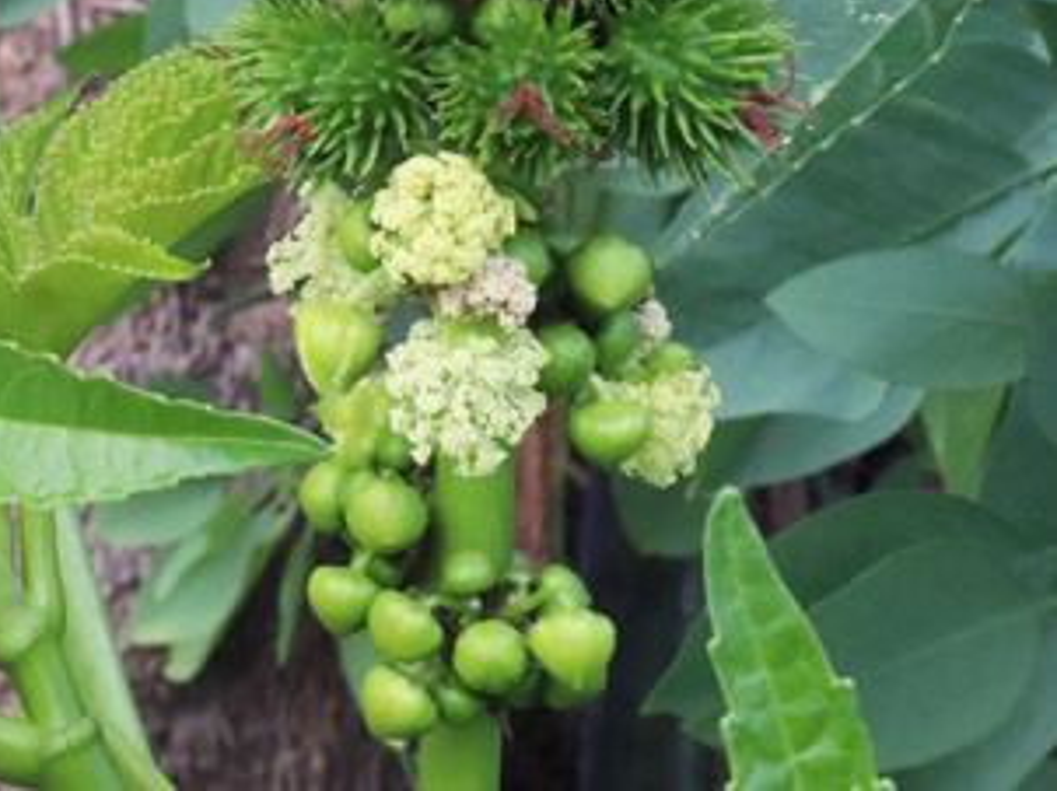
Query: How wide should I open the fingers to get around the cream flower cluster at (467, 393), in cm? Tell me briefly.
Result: Maybe 1.7 centimeters.
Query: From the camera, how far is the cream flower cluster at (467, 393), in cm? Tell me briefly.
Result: 36.1 centimeters from the camera.
